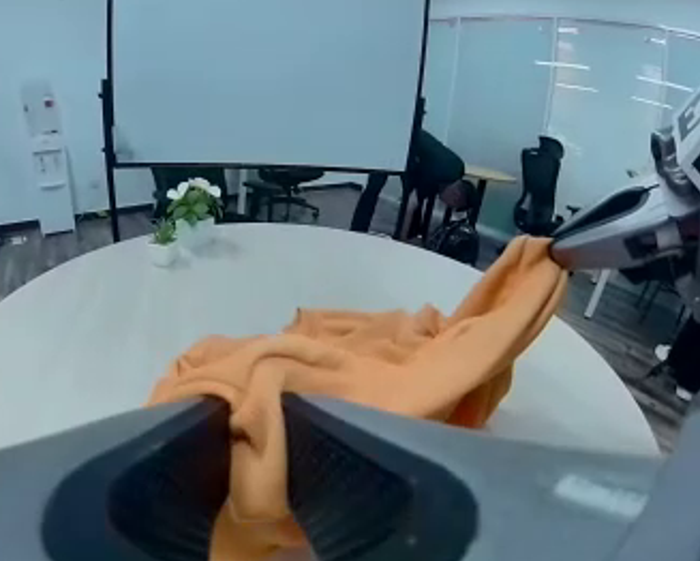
In three-dimensional space, how far apart are the spot at pixel (420,234) and the spot at pixel (240,67)?
A. 4.29 m B. 1.01 m C. 2.08 m

C

In three-dimensional space, how far apart are the spot at pixel (292,95) and the spot at pixel (54,176)?
A. 2.20 m B. 1.06 m

A

In three-dimensional space, how far apart are the spot at pixel (193,110) and the spot at pixel (457,103)?
A. 6.05 m B. 3.47 m

B

What's the distance to the spot at pixel (420,234) from the camera position?
A. 1.68 m B. 2.75 m C. 1.03 m D. 0.63 m

B

checking depth order, the spot at pixel (54,176) or the spot at pixel (457,103) nearer the camera?
A. the spot at pixel (54,176) B. the spot at pixel (457,103)

A

Which of the two, the spot at pixel (292,95) or the spot at pixel (50,35), is further from the camera?
A. the spot at pixel (50,35) B. the spot at pixel (292,95)

A

